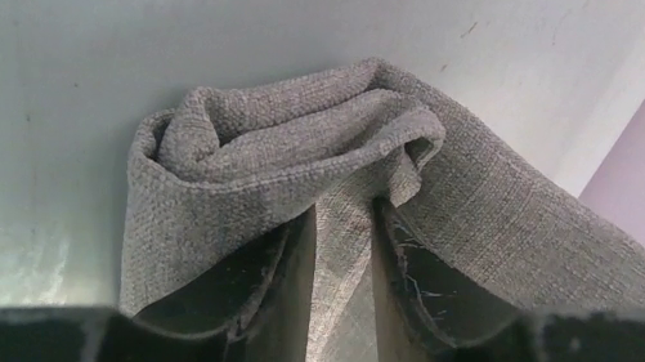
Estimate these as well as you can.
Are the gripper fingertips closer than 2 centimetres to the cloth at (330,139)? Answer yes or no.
No

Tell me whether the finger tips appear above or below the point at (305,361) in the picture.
Above

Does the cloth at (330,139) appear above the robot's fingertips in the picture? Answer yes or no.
Yes

